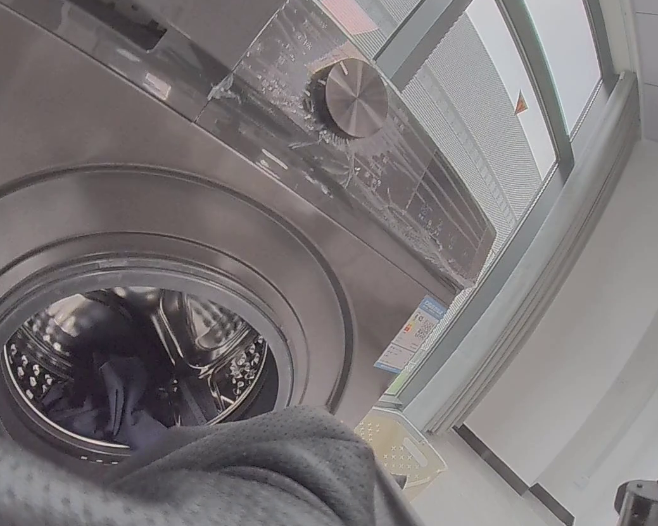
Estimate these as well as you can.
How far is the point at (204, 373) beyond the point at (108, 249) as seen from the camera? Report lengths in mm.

421 millimetres

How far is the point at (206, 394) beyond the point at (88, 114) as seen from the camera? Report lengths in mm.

393 millimetres

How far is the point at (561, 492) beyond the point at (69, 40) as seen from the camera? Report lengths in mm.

1557 millimetres

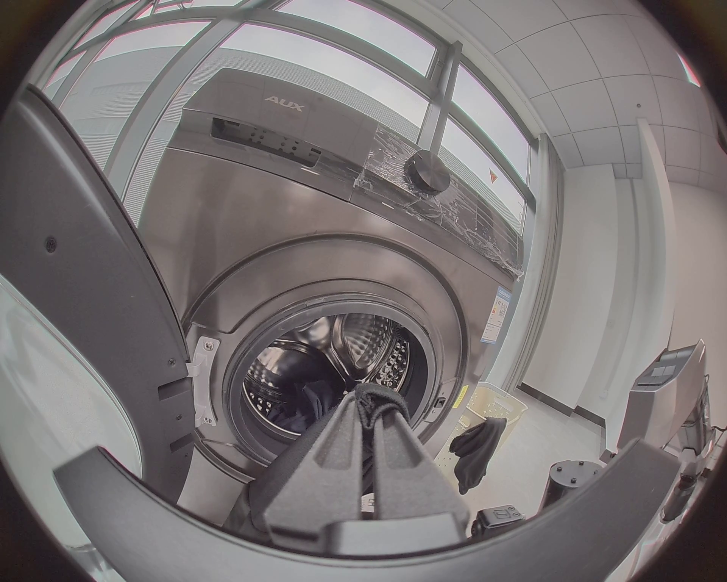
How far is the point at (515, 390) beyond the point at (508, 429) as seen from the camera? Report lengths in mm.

1136 millimetres

